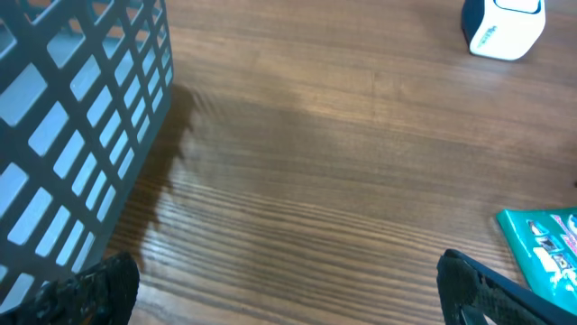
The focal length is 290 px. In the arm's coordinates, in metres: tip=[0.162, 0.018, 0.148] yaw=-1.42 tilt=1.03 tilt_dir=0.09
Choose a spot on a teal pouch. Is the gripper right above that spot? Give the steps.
Teal pouch: at (539, 230)
Going straight down, the gripper lands at: (267, 316)
Offset right in the image ~ 0.259 m
Offset up in the image ~ 0.077 m
Image right, in the arm's axes = (cos(yaw), sin(yaw)) = (cos(-1.42), sin(-1.42)) = (0.150, -0.989)
Image up, in the arm's axes = (-sin(yaw), cos(yaw)) = (0.989, 0.150)
Move = offset right * image right + offset up * image up = 0.259 * (0.150, -0.989) + 0.077 * (0.989, 0.150) = (0.115, -0.245) m
Goal = tip + move = (0.162, 0.018) + (0.115, -0.245) = (0.277, -0.227) m
Distance to move = sqrt(0.115**2 + (-0.245)**2) = 0.271 m
Lined up (within 0.02 m)? 0.271 >= 0.02, so no
